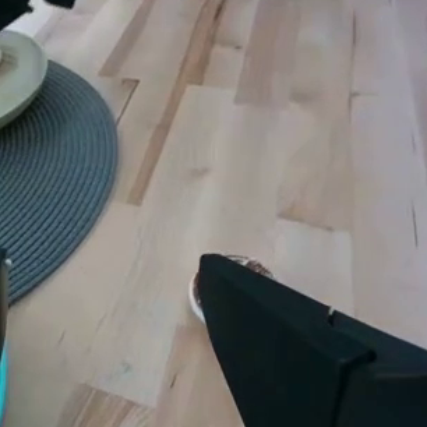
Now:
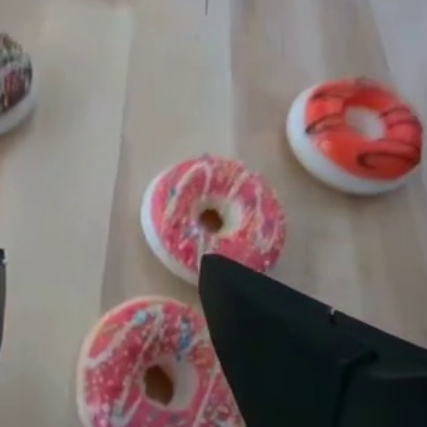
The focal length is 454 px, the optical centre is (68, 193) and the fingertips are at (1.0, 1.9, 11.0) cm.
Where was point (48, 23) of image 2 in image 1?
[280, 246]
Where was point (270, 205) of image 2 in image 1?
out of view
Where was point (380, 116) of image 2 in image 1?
out of view
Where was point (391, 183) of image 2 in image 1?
out of view
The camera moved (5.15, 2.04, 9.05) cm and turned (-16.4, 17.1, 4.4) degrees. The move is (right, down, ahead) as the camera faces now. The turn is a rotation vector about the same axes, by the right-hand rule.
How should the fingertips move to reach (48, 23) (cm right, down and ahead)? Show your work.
Same point in image 1: (280, 246)
Lens distortion: small
With the camera's turn undone = (280, 246) rotated by (16.4, -17.1, -4.4) degrees = (130, 105)
Shift in x = 130 − 48 = 82 px
Pixels from centre = 130 − 68 = 62 px
Depth = (focal length × move right − pixels from centre × move ahead) ÷ shift = (454 × 5.15 − 62 × 9.05) ÷ 82 = (2338.1 − 561.1) ÷ 82 = 1777 ÷ 82 = 21.7 cm
Right of the camera = (x − centre x) × depth ÷ focal length = (48 − 68) × 21.7 ÷ 454 = -1.0 cm
Down from the camera = (y − centre y) × depth ÷ focal length = (23 − 193) × 21.7 ÷ 454 = -8.1 cm
Offset = (right, down, depth) − fingertips = (-1.0, -8.1, 21.7) − (1.0, 1.9, 11.0) = (-2.0, -10.0, 10.7) cm
Would the fingertips close on that exact spot? no
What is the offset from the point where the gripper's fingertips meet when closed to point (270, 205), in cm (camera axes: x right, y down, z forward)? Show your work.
Same point in image 1: out of view, so can't triangulate
Estimated depth ≈ 15.2 cm
Right of the camera = (x − centre x) × depth ÷ focal length = (270 − 68) × 15.2 ÷ 454 = 6.8 cm
Down from the camera = (y − centre y) × depth ÷ focal length = (205 − 193) × 15.2 ÷ 454 = 0.4 cm
Offset = (right, down, depth) − fingertips = (6.8, 0.4, 15.2) − (1.0, 1.9, 11.0) = (5.8, -1.5, 4.2) cm
Would the fingertips close on that exact spot? no
